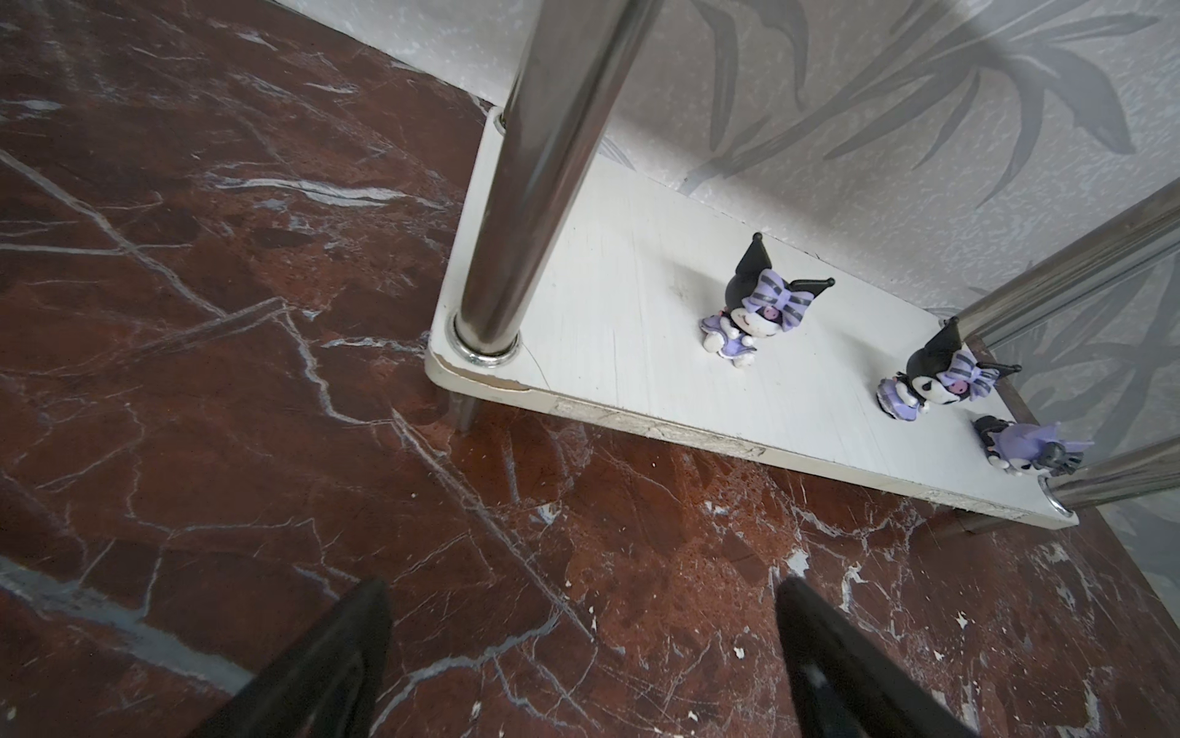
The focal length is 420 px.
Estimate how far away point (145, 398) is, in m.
0.168
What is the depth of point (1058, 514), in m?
0.319
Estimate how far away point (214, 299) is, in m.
0.199
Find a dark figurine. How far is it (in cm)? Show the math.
Position in the image: (768, 303)
Endpoints: (726, 287), (791, 328)
Size in pixels = √((791 − 726)² + (328 − 287)²) = 77 px
Real size ≈ 3.8 cm
Depth = focal length × real size / size in pixels = 420 × 3.8 / 77 = 20.7 cm
